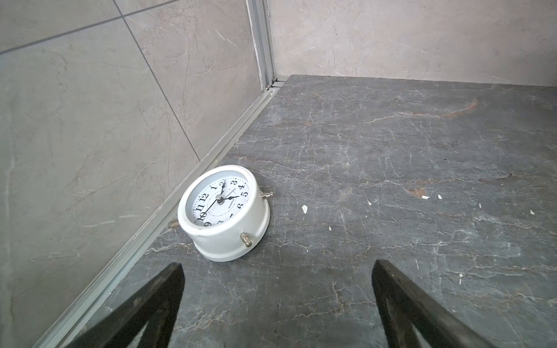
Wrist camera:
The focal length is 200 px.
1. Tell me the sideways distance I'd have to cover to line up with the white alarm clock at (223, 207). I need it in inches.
Left by 2 in
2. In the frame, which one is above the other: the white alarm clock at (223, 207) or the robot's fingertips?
The white alarm clock at (223, 207)
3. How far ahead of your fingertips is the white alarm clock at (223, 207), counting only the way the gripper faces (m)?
0.10 m
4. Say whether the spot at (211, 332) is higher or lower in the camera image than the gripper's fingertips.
Lower
